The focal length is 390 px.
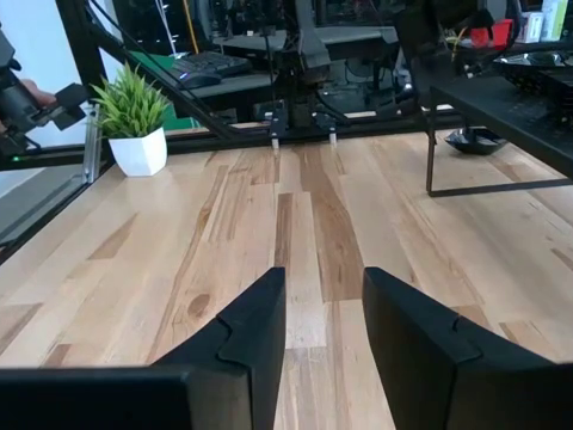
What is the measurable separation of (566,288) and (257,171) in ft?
1.42

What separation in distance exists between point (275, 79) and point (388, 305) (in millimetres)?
663

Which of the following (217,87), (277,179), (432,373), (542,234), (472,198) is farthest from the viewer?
(217,87)

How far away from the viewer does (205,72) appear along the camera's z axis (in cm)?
94.7

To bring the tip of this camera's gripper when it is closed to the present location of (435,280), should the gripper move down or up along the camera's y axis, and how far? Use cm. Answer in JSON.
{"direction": "down", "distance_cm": 3.9}

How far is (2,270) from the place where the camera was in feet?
1.43

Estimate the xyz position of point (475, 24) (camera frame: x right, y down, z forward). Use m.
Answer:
(0.225, -0.227, 0.460)

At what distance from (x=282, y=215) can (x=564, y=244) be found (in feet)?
0.98

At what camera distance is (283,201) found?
521 mm

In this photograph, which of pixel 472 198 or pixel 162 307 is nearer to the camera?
pixel 162 307

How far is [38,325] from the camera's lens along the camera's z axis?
348 millimetres

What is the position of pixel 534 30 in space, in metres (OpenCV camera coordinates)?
(1.284, -0.957, 1.989)

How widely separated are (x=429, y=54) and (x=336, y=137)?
0.25 metres

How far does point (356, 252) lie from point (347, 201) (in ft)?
0.39

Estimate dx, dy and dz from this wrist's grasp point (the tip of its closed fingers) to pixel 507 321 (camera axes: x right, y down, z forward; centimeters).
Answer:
(15.7, 6.2, 18.6)

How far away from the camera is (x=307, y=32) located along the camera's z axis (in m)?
0.65

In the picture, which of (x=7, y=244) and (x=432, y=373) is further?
(x=7, y=244)

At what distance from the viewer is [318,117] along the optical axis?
0.73 m

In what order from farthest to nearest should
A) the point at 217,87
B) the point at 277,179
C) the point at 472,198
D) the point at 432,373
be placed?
the point at 217,87 → the point at 277,179 → the point at 472,198 → the point at 432,373

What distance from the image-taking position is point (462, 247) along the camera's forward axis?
387 mm

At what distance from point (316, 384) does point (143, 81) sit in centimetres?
53.0

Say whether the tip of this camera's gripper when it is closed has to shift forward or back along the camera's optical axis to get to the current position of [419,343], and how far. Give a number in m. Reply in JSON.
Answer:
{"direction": "back", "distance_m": 0.039}

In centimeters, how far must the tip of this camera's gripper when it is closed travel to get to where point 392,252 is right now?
29.9

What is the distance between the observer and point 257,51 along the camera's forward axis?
1.05 meters

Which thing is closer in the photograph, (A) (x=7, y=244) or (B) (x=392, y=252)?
(B) (x=392, y=252)

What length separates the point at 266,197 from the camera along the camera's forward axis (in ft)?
1.76

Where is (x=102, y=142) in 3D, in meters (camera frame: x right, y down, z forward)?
(-0.319, -0.125, 0.684)
